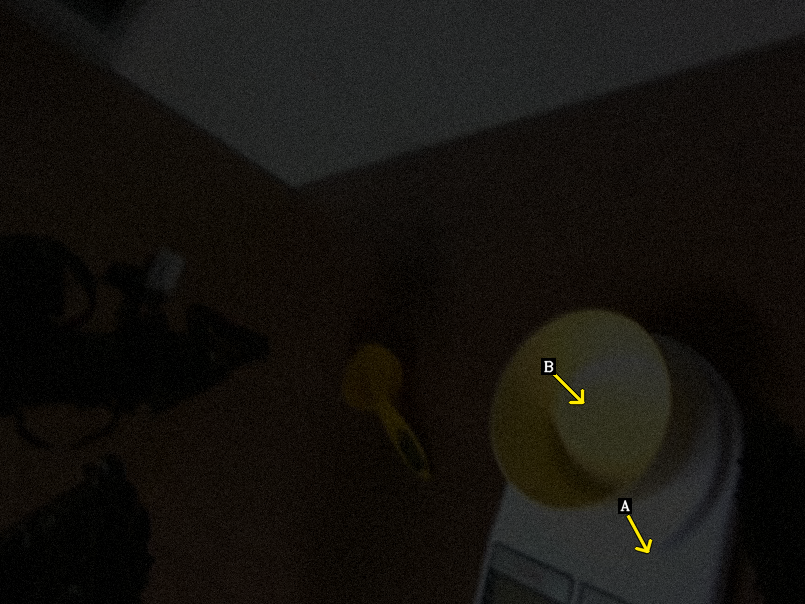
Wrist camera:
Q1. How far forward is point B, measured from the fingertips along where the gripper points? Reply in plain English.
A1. 25.1 centimetres ahead.

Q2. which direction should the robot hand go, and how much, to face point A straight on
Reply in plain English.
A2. 12.7 centimetres right and 20.6 centimetres down in the end effector's frame.

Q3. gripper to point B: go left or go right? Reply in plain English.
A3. Right, no doubt.

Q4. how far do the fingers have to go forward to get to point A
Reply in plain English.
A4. Close to 17.0 centimetres.

